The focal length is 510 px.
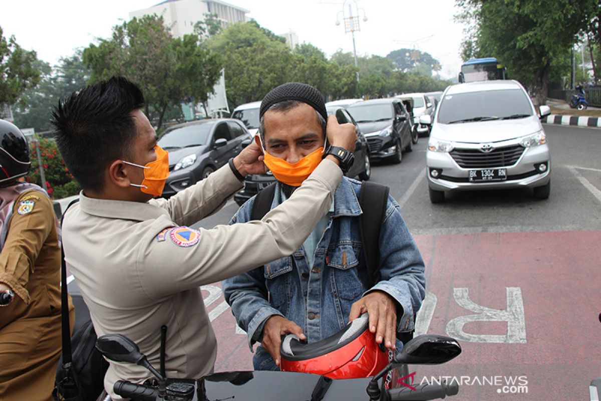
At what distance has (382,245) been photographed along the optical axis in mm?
1883

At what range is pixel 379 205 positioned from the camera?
6.14 feet

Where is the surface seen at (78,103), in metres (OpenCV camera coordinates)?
(-0.71, -0.31, 1.62)

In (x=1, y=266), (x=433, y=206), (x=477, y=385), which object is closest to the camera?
(x=1, y=266)

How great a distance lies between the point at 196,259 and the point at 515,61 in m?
30.8

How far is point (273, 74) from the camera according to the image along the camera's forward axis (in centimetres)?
2920

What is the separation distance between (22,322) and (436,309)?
330cm

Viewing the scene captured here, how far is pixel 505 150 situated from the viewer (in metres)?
7.24

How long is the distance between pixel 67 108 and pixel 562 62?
44.4 meters

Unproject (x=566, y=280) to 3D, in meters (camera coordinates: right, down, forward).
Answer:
(2.47, 0.75, 4.69)

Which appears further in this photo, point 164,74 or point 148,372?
point 164,74

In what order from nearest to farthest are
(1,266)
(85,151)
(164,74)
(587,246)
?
1. (85,151)
2. (1,266)
3. (587,246)
4. (164,74)

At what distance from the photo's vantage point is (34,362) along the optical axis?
2205 millimetres

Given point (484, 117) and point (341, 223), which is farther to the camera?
point (484, 117)

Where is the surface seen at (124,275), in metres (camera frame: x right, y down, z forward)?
(-0.52, 0.22, 1.49)

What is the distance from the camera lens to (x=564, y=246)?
5.64 m

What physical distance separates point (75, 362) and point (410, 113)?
17973 mm

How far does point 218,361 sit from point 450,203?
535 cm

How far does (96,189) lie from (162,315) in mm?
475

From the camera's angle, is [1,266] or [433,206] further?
[433,206]

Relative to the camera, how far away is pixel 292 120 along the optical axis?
1859 millimetres

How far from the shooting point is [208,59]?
20.5m

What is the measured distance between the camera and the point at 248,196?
8695 mm
